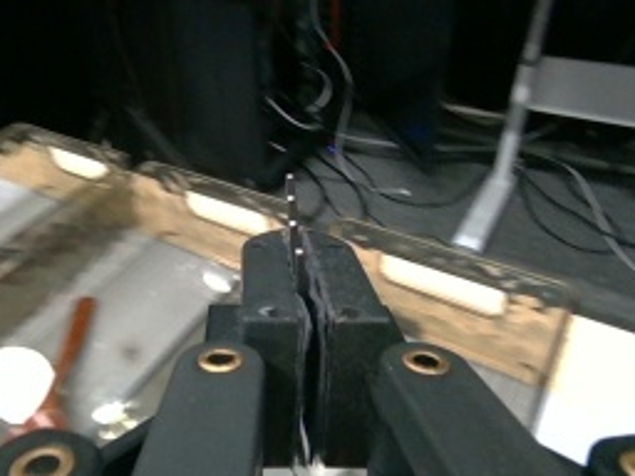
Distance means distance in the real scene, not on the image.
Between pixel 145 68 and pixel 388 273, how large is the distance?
4.043 feet

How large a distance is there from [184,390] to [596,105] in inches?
69.00

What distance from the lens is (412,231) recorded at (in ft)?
5.14

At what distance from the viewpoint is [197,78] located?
1.41 meters

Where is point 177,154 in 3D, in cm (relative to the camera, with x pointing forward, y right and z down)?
(156.2, -41.8, -24.8)

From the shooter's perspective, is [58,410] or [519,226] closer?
[58,410]

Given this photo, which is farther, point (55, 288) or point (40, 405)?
point (55, 288)

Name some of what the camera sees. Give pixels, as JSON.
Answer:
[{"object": "metal utensil", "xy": [288, 199]}]

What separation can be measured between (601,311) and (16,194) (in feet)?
4.21

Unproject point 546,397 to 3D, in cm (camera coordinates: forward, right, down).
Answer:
(35.7, 14.0, 9.9)

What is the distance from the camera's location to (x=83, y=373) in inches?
14.42

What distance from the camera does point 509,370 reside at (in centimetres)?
37.7

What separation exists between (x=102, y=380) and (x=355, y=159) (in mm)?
1553

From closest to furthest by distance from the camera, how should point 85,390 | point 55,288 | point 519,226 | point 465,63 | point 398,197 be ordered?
point 85,390, point 55,288, point 519,226, point 398,197, point 465,63

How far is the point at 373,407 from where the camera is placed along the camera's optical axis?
0.07m

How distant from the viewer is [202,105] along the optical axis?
4.802 feet

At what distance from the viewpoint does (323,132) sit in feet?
5.94

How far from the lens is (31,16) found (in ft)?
3.58
